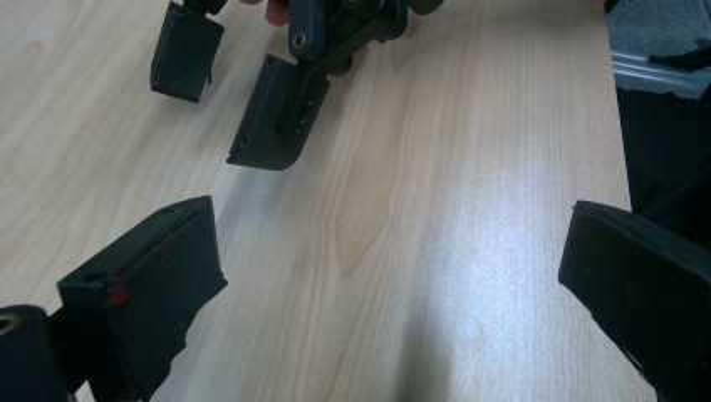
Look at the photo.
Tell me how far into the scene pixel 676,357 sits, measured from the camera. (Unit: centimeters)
6.3 cm
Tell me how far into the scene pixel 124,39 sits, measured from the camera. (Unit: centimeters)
22.6 cm
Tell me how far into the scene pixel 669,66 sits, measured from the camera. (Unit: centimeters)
103.5 cm
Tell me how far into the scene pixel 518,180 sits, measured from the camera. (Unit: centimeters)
18.0 cm
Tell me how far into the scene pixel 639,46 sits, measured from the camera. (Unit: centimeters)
109.3 cm
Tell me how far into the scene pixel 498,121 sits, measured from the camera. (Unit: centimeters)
19.7 cm
